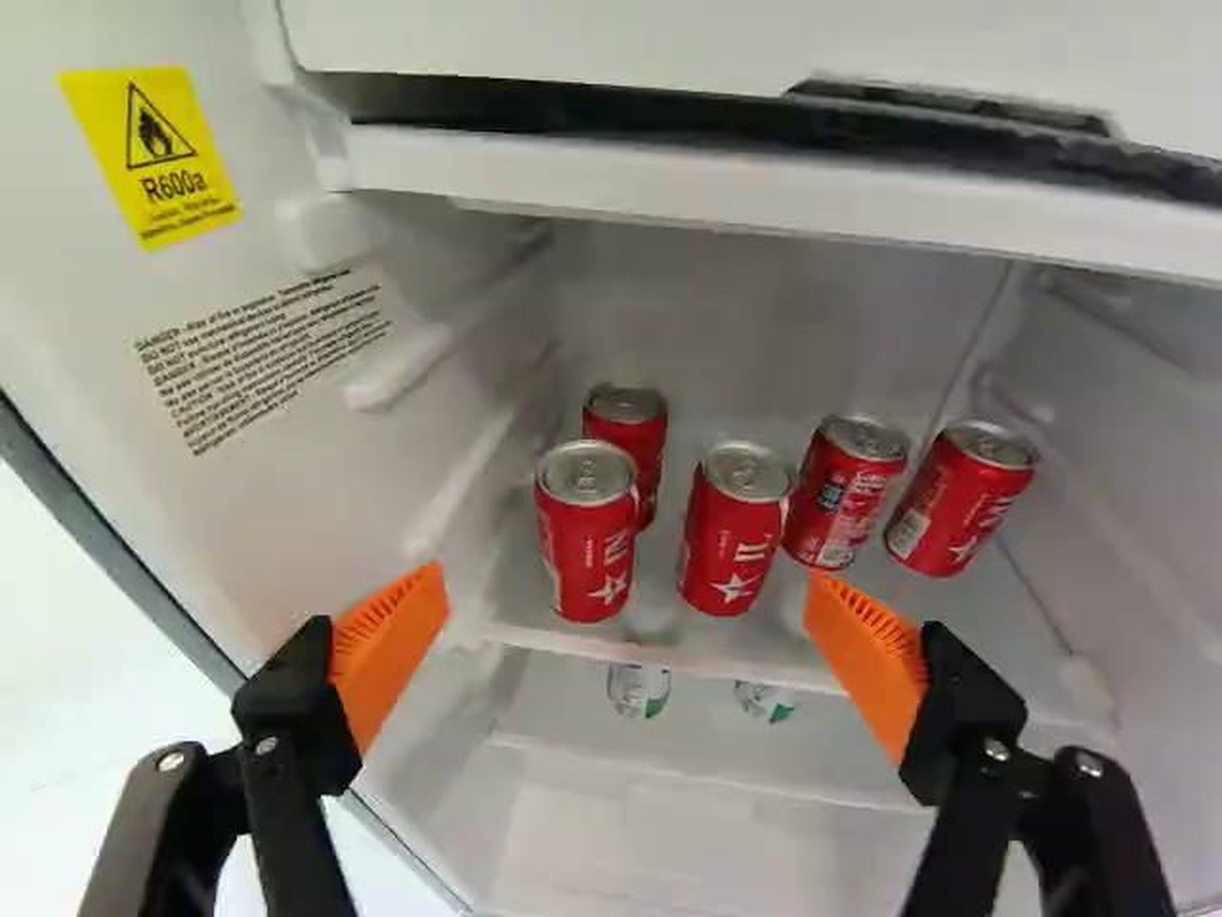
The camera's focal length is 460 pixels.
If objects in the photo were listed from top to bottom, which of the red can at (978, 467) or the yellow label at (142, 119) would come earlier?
The yellow label
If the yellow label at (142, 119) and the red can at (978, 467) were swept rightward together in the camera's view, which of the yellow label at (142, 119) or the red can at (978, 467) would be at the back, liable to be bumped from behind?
The yellow label
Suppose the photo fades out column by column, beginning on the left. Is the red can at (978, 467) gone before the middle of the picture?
No
